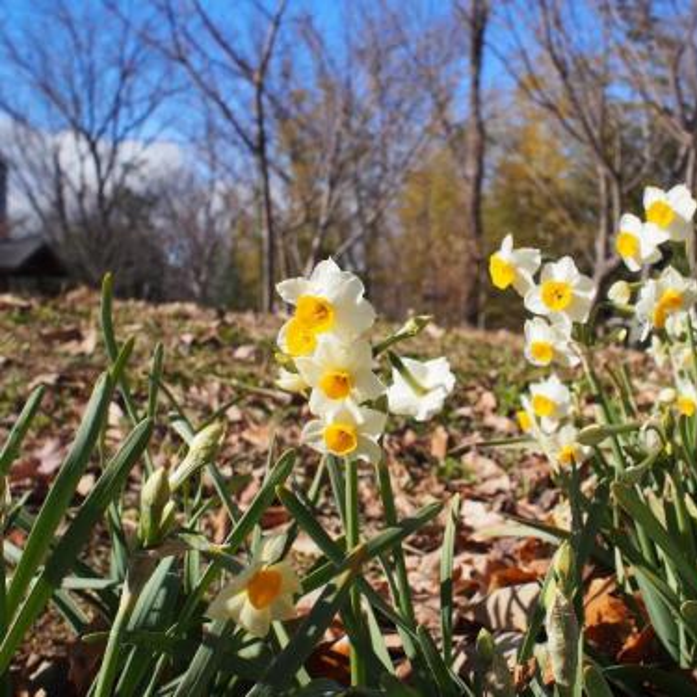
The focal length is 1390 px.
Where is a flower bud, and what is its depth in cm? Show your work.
Pixel: (155, 508)
Edge pixels: (147, 547), (160, 467)
Size in the image = sqrt((160 - 147)**2 + (547 - 467)**2) = 81 px
Actual size ~ 3.2 cm
Depth = focal length * actual size / size in the image = 1390 * 3.2 / 81 = 54.9 cm
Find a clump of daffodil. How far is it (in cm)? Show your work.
Pixel: (350, 365)
Edge pixels: (300, 279), (380, 456)
Size in the image = sqrt((380 - 300)**2 + (456 - 279)**2) = 194 px
Actual size ~ 7.8 cm
Depth = focal length * actual size / size in the image = 1390 * 7.8 / 194 = 55.9 cm
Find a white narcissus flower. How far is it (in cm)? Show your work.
Pixel: (324, 309)
Edge pixels: (277, 339), (361, 283)
Size in the image = sqrt((361 - 277)**2 + (339 - 283)**2) = 101 px
Actual size ~ 4.0 cm
Depth = focal length * actual size / size in the image = 1390 * 4.0 / 101 = 55.0 cm
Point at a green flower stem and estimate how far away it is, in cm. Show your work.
Pixel: (348, 549)
Edge pixels: (350, 458), (357, 684)
Size in the image = sqrt((357 - 350)**2 + (684 - 458)**2) = 226 px
Actual size ~ 9.7 cm
Depth = focal length * actual size / size in the image = 1390 * 9.7 / 226 = 59.7 cm
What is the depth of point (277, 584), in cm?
54.0
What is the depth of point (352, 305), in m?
0.55
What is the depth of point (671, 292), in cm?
74.3
